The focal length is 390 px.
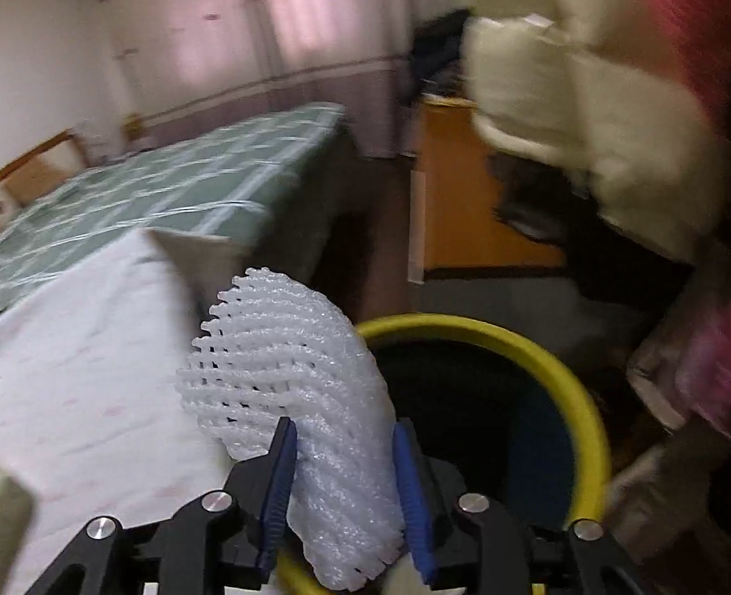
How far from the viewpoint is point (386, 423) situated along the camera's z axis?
0.12m

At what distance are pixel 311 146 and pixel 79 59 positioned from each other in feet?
9.14

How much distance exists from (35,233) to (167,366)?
83.08 inches

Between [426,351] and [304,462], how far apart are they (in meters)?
0.21

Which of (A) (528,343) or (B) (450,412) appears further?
(B) (450,412)

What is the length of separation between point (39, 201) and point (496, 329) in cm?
273.9

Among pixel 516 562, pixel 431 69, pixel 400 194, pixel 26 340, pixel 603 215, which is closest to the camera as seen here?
pixel 516 562

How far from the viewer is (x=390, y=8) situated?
2.15 meters

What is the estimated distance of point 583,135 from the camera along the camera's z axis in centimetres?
23.8

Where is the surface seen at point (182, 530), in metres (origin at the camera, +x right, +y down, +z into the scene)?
(-0.035, 0.045, 0.059)

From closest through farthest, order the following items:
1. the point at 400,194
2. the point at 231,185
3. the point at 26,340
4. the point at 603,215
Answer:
the point at 603,215 → the point at 26,340 → the point at 231,185 → the point at 400,194

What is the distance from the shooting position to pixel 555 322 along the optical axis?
1.994ft

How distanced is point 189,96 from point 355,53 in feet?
4.62

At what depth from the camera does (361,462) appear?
10.4 cm

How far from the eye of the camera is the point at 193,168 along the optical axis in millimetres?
1462

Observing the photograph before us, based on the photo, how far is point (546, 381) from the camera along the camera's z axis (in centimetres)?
25.6

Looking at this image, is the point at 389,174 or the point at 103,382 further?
the point at 389,174

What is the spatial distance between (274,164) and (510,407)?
1129 millimetres

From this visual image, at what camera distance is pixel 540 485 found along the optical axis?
253 mm

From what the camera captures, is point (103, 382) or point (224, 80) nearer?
point (103, 382)

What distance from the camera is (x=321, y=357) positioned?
13.2 cm

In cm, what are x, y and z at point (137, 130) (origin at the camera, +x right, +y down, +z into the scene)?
(-203.6, -159.3, 284.1)

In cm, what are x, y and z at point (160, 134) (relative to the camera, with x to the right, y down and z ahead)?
(-178.0, -149.6, 285.5)
